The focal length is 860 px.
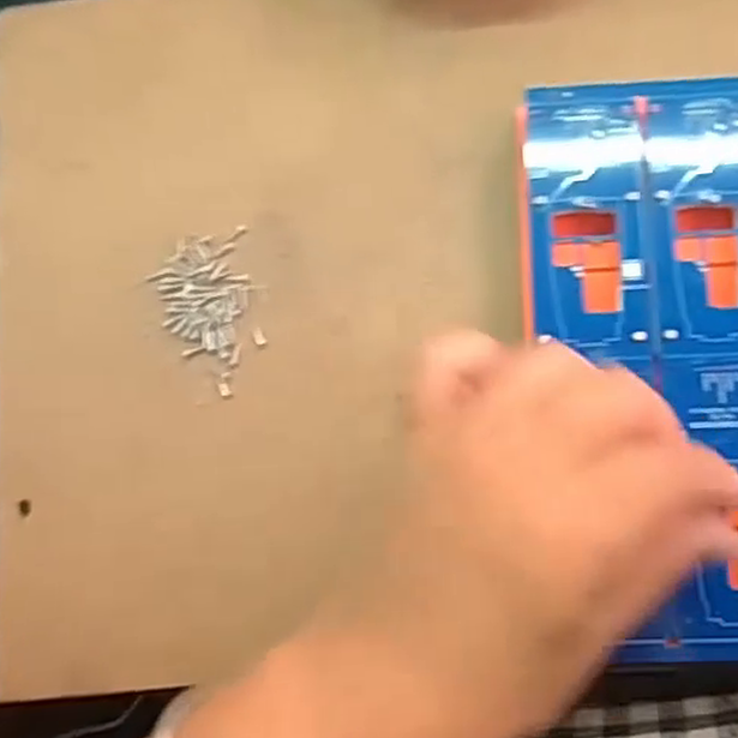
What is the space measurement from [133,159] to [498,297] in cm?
14.7

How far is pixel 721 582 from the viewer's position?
262 millimetres

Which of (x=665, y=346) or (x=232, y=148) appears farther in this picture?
(x=232, y=148)

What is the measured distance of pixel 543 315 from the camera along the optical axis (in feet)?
0.929

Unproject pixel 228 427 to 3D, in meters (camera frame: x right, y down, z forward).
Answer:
(-0.049, 0.021, 0.318)

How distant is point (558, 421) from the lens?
0.215 m

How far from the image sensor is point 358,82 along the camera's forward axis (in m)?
0.326

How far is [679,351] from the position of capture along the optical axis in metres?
0.272

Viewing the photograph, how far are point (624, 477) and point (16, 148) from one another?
0.860 feet

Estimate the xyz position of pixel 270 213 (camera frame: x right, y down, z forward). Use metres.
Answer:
(-0.035, -0.058, 0.324)

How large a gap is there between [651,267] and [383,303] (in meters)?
0.094

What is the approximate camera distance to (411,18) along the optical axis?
324 millimetres

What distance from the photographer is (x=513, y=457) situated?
211mm

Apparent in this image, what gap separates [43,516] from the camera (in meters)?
0.328

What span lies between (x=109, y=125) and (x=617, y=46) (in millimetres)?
192

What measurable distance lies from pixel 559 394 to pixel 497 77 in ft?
0.490

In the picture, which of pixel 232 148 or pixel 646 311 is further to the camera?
pixel 232 148

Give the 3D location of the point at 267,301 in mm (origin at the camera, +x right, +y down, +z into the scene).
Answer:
(-36, -25, 320)

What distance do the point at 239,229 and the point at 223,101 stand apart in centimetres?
5.1

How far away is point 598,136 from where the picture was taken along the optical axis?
28.6 centimetres

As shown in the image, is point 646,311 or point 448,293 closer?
point 646,311
